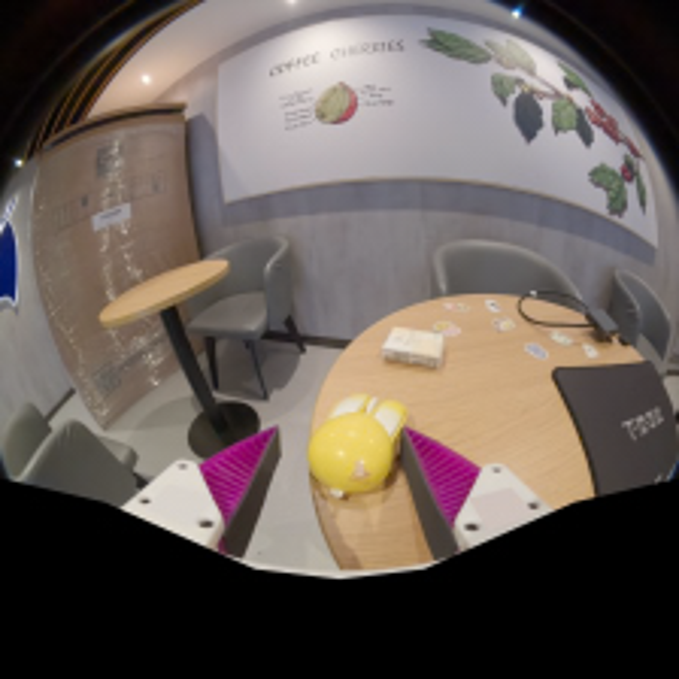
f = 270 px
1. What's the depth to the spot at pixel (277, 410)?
138.0 cm
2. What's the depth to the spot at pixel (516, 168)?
81.4 cm
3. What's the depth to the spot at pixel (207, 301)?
150.3 cm
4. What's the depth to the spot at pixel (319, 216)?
134.8 cm
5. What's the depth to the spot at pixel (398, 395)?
24.7 cm
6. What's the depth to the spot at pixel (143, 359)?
144.0 cm
